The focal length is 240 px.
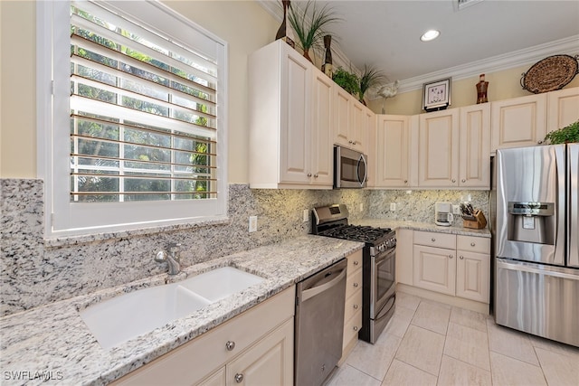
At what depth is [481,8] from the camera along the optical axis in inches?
79.9

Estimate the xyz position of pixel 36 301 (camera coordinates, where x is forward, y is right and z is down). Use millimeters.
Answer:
(903, -963, 413)

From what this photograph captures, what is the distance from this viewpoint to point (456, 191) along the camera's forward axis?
10.2 feet

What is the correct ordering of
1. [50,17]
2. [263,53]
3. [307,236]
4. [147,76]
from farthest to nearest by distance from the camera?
[307,236] > [263,53] > [147,76] > [50,17]

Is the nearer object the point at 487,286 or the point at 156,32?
the point at 156,32

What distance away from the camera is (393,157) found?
3156 millimetres

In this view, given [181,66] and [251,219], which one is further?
[251,219]

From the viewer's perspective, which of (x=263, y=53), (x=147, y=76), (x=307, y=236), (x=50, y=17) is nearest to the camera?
(x=50, y=17)

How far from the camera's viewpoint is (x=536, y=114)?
2398 millimetres

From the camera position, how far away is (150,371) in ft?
2.29

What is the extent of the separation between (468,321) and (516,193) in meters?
1.35

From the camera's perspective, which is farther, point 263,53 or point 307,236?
point 307,236

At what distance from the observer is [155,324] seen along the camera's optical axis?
113cm

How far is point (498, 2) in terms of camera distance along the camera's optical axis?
196 cm

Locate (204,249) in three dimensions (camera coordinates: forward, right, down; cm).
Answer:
(147, -52, 35)

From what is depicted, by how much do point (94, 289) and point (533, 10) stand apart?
3.71 m

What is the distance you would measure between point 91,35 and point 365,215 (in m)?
3.51

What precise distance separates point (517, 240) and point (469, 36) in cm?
205

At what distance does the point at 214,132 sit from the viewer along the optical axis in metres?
1.51

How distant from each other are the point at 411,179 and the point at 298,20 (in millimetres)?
2281

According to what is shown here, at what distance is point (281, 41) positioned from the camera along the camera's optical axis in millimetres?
1568

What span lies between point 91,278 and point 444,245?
10.4 ft

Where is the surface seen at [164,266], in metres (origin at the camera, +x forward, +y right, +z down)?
(1.27, -0.67, 0.39)
